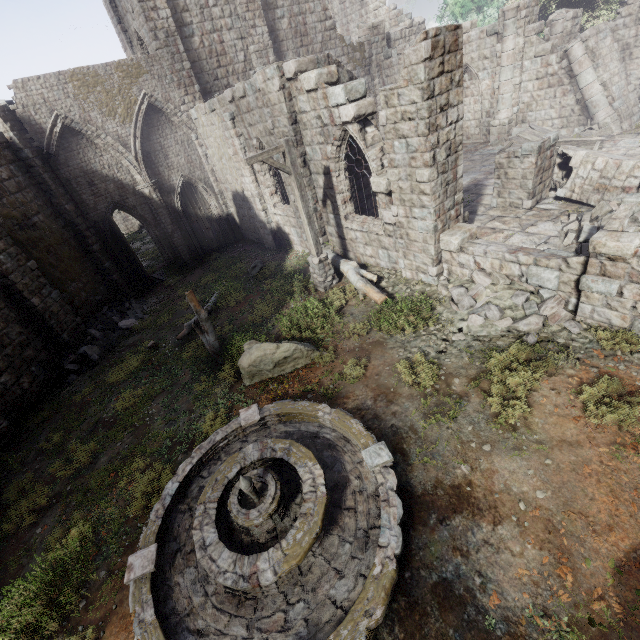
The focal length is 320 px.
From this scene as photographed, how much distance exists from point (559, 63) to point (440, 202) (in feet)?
48.4

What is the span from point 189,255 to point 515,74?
20479mm

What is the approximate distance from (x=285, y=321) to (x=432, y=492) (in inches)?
233

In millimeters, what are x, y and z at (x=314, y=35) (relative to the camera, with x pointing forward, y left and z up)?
(19875, 342, 17670)

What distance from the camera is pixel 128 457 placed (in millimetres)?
7398

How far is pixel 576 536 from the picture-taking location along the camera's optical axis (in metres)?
4.02

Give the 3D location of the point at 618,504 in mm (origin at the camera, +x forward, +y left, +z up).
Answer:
(4156, -3877, -2396)

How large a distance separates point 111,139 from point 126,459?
1530cm

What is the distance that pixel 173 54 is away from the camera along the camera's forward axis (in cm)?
1593

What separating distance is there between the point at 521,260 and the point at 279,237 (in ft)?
39.4

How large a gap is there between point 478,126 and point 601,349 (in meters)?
19.5

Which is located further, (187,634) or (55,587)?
(55,587)

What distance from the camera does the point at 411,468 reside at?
17.2 ft

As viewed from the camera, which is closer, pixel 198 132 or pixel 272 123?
pixel 272 123

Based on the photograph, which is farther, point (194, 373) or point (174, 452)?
point (194, 373)

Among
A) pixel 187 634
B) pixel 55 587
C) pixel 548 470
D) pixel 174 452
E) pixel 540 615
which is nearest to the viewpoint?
pixel 540 615

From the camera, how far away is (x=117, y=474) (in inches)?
284

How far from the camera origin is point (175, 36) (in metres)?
15.7

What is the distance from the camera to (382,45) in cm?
2247

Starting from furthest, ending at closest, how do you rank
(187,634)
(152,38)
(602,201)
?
(152,38) > (602,201) > (187,634)

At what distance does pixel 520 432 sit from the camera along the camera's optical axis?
520 centimetres

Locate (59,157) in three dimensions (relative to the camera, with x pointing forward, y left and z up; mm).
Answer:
(14484, 11791, 7355)

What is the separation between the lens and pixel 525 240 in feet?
31.5
